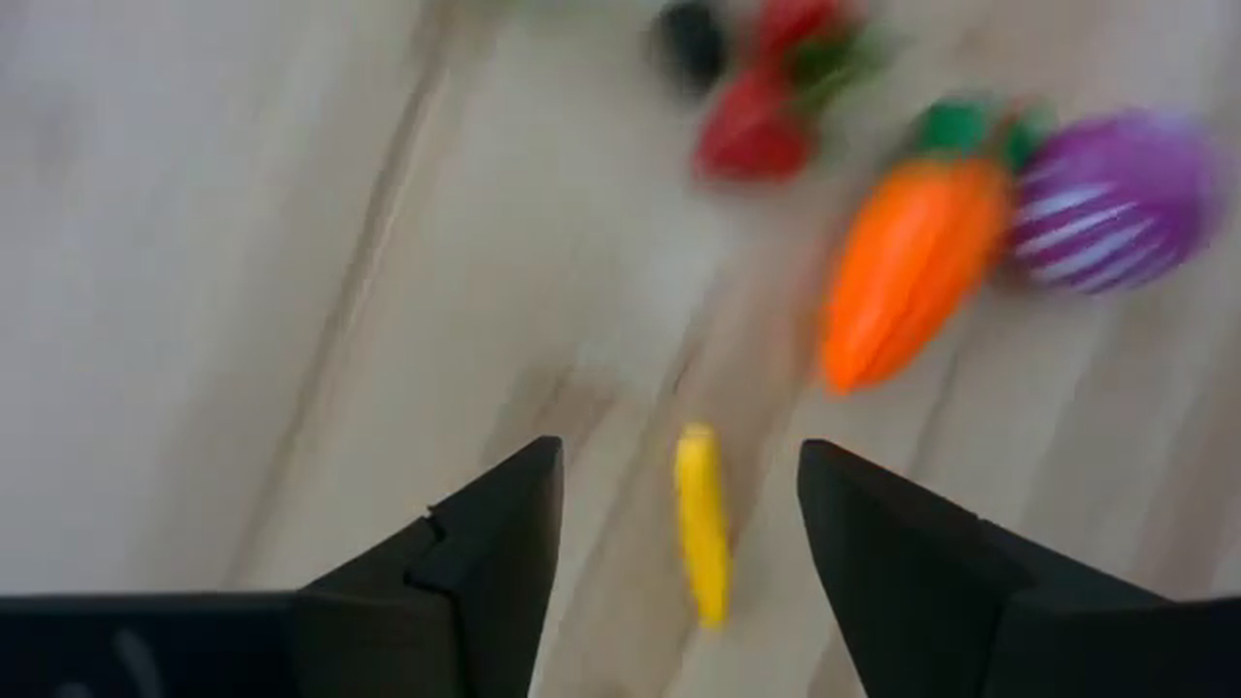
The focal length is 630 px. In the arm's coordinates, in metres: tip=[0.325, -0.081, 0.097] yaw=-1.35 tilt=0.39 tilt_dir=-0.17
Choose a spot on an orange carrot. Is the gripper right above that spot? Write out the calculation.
Orange carrot: pixel (904, 295)
Going straight down, the gripper lands at: (619, 422)
Error right in the image ≈ 0.068 m
Error up in the image ≈ 0.035 m
Image right, in the arm's axes = (cos(yaw), sin(yaw)) = (cos(-1.35), sin(-1.35)) = (0.219, -0.976)
Image up, in the arm's axes = (-sin(yaw), cos(yaw)) = (0.976, 0.219)
Move = error right × image right + error up × image up = 0.068 × (0.219, -0.976) + 0.035 × (0.976, 0.219) = (0.049, -0.059) m
New position = tip + move = (0.325, -0.081) + (0.049, -0.059) = (0.374, -0.140) m
Length of the move = √(0.049² + (-0.059)²) = 0.077 m
Lined up (within 0.02 m)? 0.077 ≥ 0.02, so no
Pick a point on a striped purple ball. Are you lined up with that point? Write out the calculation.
Striped purple ball: pixel (1115, 175)
Going straight down, the gripper lands at: (619, 422)
Error right in the image ≈ 0.125 m
Error up in the image ≈ 0.067 m
Image right, in the arm's axes = (cos(yaw), sin(yaw)) = (cos(-1.35), sin(-1.35)) = (0.219, -0.976)
Image up, in the arm's axes = (-sin(yaw), cos(yaw)) = (0.976, 0.219)
Move = error right × image right + error up × image up = 0.125 × (0.219, -0.976) + 0.067 × (0.976, 0.219) = (0.093, -0.107) m
New position = tip + move = (0.325, -0.081) + (0.093, -0.107) = (0.418, -0.188) m
Length of the move = √(0.093² + (-0.107)²) = 0.142 m
Lined up (within 0.02 m)? 0.142 ≥ 0.02, so no
